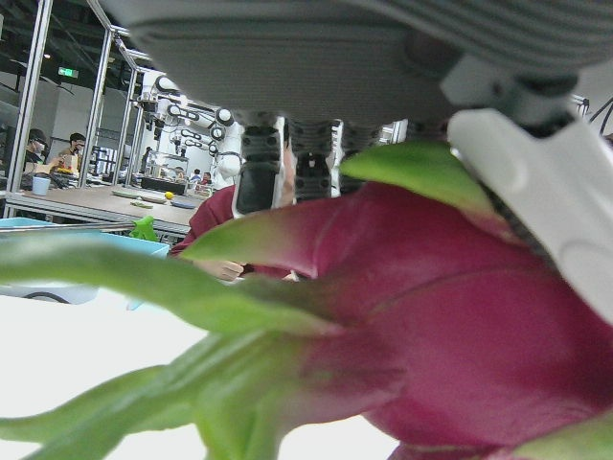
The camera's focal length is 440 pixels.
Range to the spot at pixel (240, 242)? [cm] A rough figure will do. 11cm
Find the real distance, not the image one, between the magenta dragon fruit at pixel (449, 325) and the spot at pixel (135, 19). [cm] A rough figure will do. 8cm
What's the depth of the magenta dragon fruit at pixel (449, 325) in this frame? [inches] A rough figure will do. 4in
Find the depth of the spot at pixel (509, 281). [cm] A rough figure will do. 9cm
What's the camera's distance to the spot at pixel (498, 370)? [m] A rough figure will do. 0.09m
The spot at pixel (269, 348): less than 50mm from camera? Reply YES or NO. NO
